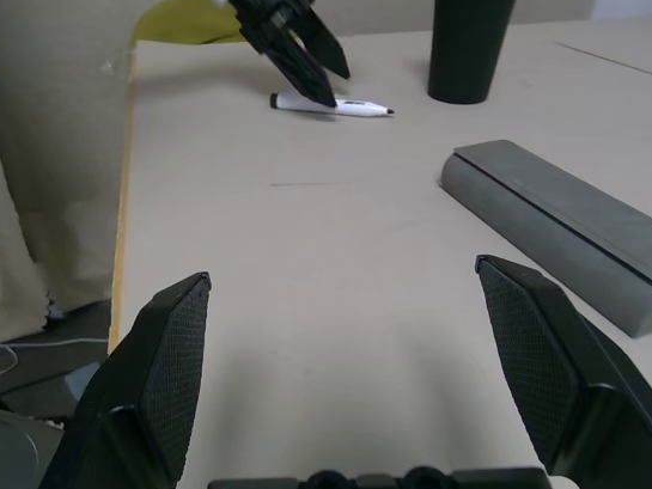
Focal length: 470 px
Prompt: Pick the nearer of the spot at (486, 138) and the spot at (449, 214).
Response: The spot at (449, 214)

Prompt: How far off is the spot at (99, 234) from whoever took this picture? No need to be exact. Say it as you would aloud.
Response: One hundred seventeen centimetres

Prompt: How much distance separates the camera from the spot at (420, 116)? No need to be exact. Say it as you would aloud.
Response: Forty-three centimetres

Prompt: Is the spot at (619, 260) less than 50 centimetres from the camera? (yes/no)
Response: Yes

Prompt: For this image, determine the depth of the spot at (442, 56). No need to be exact. Say it as you would aloud.
Response: Forty-four centimetres

